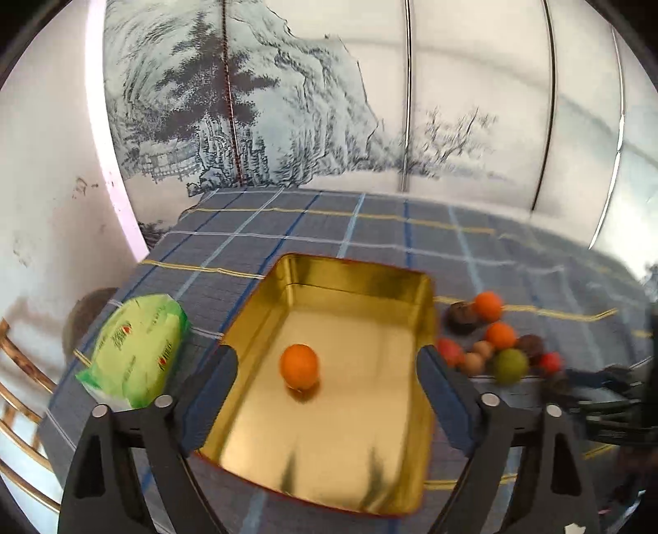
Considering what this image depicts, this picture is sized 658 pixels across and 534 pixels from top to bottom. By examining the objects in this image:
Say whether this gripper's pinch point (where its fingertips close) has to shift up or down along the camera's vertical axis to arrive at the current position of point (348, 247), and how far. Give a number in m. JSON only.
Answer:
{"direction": "up", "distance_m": 0.086}

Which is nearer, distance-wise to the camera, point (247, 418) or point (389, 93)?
point (247, 418)

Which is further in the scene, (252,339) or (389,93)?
(389,93)

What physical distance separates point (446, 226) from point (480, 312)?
260 mm

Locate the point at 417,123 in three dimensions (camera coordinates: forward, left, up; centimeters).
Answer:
(59.0, -25.5, 44.1)

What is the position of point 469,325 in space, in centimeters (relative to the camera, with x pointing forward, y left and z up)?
(24.7, -15.6, -5.1)

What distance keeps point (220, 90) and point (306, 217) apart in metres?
0.478

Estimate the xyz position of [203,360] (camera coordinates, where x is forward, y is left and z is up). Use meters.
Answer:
(0.242, 0.134, -0.088)

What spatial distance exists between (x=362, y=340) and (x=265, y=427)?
13.3cm

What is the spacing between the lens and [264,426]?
0.190 meters

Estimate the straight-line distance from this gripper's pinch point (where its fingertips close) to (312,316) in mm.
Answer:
162

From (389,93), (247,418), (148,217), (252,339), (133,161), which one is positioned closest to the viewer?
(247,418)

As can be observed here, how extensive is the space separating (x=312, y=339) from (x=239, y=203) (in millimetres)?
444

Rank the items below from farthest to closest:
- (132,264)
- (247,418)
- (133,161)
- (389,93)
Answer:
1. (132,264)
2. (133,161)
3. (389,93)
4. (247,418)

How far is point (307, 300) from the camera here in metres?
0.310

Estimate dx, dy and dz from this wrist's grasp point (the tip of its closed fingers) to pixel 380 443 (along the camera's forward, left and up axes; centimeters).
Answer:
(4.7, -4.5, -10.3)

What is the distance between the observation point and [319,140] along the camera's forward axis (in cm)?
63.6

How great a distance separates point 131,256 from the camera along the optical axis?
0.846m

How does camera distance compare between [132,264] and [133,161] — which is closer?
[133,161]

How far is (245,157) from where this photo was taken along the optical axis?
661 mm

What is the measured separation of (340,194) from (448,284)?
358 millimetres

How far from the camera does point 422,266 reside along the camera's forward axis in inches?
14.23

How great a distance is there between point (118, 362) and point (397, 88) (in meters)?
0.796

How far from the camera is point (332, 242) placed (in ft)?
1.365

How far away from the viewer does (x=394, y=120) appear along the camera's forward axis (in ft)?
1.942

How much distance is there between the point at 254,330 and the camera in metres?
0.260

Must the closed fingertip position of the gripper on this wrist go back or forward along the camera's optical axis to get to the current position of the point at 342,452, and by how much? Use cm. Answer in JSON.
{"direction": "forward", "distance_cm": 4.3}
